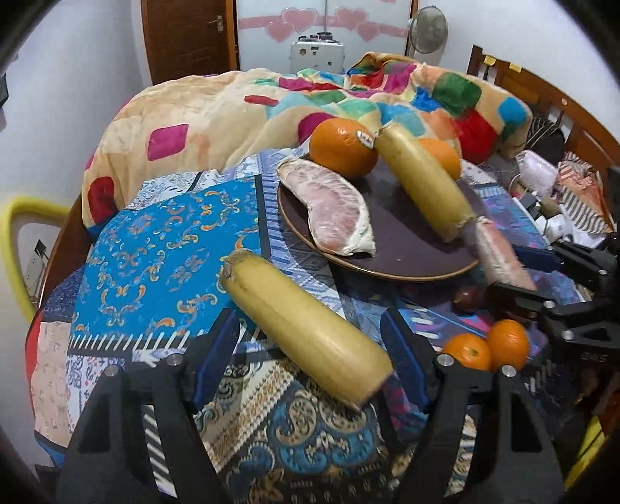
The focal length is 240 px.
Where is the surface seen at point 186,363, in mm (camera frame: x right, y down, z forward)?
(-44, 40, 69)

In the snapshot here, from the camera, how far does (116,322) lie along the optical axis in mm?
132

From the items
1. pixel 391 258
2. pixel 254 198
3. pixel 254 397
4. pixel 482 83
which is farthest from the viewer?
pixel 482 83

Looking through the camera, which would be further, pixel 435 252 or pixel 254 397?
pixel 435 252

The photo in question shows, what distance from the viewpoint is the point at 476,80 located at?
1.367 feet

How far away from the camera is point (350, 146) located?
0.613 feet

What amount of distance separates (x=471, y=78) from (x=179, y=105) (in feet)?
2.583

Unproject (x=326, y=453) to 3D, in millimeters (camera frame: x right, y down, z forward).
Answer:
(8, 105, 89)

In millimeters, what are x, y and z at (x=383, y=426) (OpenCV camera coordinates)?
(39, 95, 98)

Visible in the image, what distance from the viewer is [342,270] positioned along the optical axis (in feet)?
0.539

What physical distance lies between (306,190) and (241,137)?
0.949 ft

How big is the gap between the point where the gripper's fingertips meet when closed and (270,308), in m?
0.026

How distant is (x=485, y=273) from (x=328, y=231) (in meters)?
0.115

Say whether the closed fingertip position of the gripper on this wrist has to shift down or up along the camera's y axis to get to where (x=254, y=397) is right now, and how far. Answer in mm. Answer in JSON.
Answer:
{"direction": "down", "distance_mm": 46}

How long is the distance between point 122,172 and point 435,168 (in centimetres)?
56.4

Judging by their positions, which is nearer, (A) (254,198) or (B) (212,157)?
(A) (254,198)

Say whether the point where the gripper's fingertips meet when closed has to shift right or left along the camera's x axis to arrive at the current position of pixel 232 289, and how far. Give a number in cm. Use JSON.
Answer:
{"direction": "left", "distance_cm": 4.4}

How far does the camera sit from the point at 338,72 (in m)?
1.261

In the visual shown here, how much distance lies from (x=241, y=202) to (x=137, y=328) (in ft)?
0.474

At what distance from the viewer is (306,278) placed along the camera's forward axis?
161 mm

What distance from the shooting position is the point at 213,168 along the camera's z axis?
364 millimetres

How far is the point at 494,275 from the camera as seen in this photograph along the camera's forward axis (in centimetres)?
12.4

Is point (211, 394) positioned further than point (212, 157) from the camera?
No

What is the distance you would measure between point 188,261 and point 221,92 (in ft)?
2.069

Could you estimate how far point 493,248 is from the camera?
0.126 metres

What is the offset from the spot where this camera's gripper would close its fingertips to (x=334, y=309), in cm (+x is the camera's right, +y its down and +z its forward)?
(1.5, 0.2, 1.6)

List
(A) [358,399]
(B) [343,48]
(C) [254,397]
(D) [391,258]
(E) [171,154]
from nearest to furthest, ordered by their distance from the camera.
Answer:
1. (A) [358,399]
2. (C) [254,397]
3. (D) [391,258]
4. (E) [171,154]
5. (B) [343,48]
